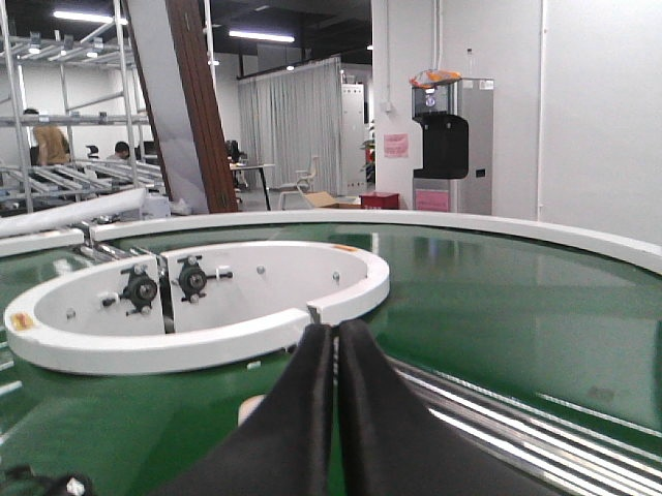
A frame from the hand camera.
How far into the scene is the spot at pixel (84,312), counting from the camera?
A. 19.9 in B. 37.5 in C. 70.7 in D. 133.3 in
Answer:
B
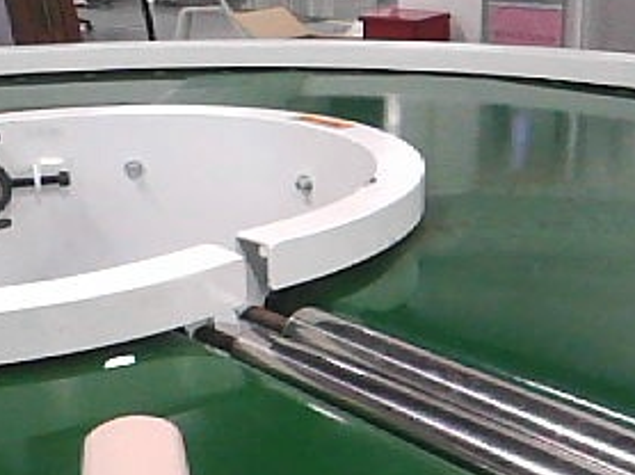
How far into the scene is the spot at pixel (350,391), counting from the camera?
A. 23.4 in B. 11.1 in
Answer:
A
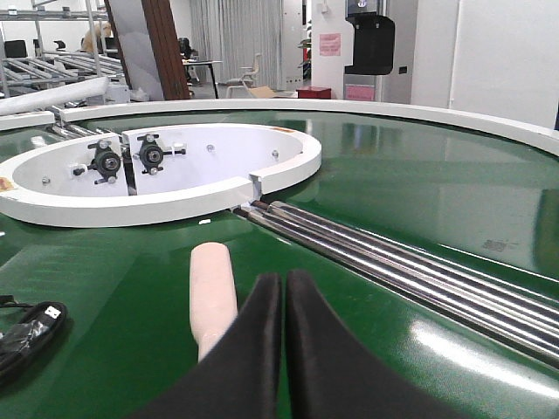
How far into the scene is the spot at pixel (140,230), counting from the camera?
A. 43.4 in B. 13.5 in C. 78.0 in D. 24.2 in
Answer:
D
